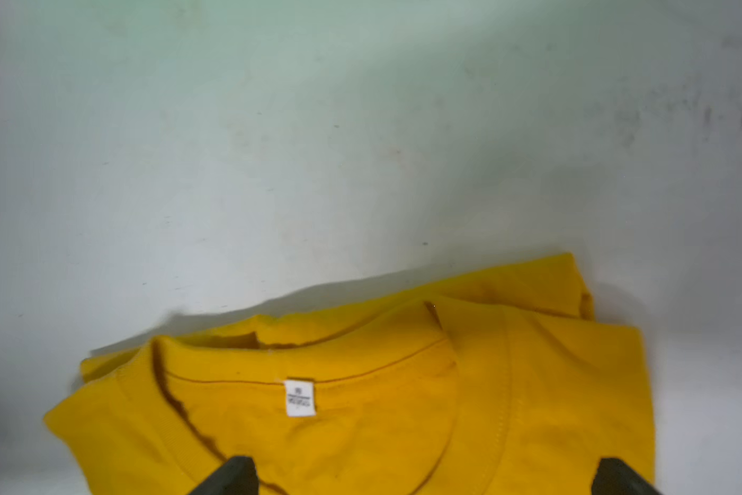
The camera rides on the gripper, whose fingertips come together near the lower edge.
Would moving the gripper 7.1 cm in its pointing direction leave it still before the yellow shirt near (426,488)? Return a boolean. False
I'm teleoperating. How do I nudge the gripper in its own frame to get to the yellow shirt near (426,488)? 0.4 cm to the right; 5.5 cm down; 3.4 cm forward
